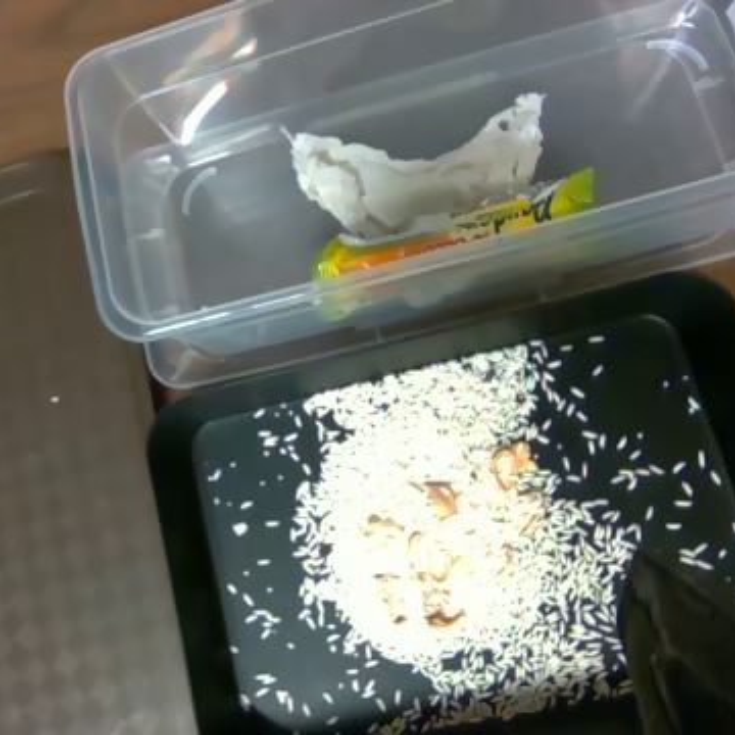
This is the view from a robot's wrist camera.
Counting only the direction the gripper points, the tissue at (413,166) is ahead of the jaw tips by 27.3 centimeters.
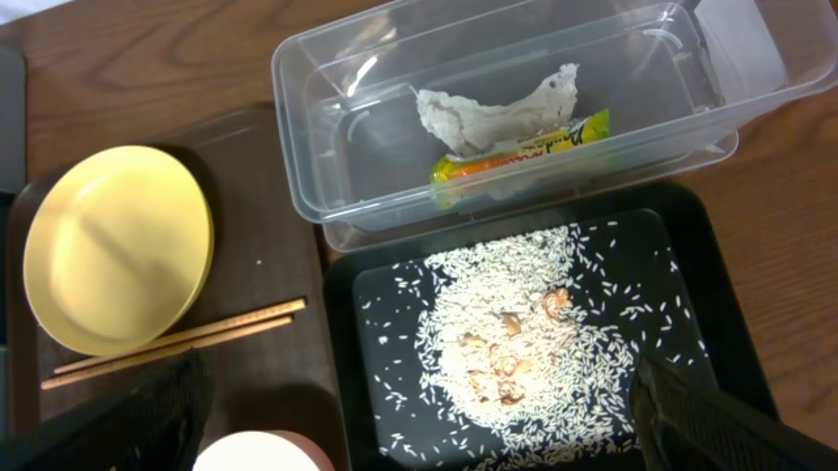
Counting only the direction the gripper points, the tissue at (491,111) is ahead of the jaw tips by 27.3 centimeters.
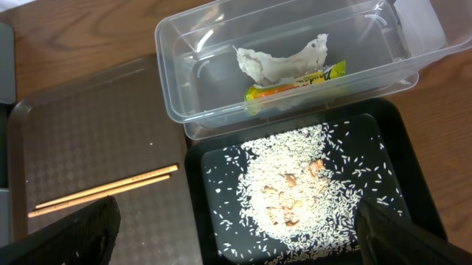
Counting only the direction the gripper points, the crumpled white tissue at (280,60) is ahead of the jaw tips by 27.1 centimeters.
